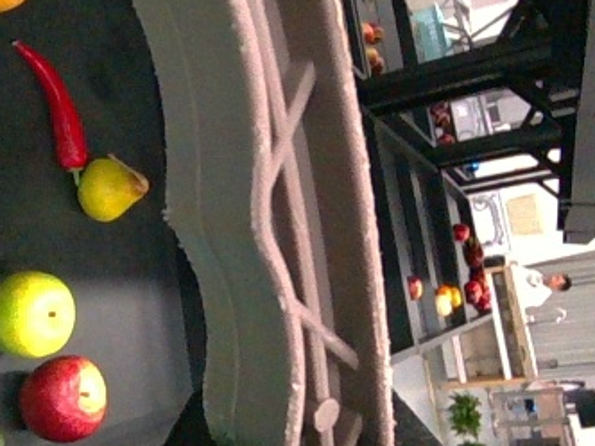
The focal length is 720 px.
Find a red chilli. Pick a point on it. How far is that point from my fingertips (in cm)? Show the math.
Where the fingertips would meet: at (281, 367), depth ≈ 10.2 cm
Red chilli: at (70, 147), depth ≈ 77.5 cm
Forward = object depth − fingertip depth = 77.5 − 10.2 = 67.3 cm
Right of the fingertips ≈ -16.9 cm
Down from the fingertips ≈ -9.6 cm
Straight-line distance = √(forward² + right² + down²) = √(67.3² + (-16.9)² + (-9.6)²) = 70.1 cm
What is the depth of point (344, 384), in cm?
6.9
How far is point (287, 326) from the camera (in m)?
0.063
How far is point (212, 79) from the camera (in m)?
0.064
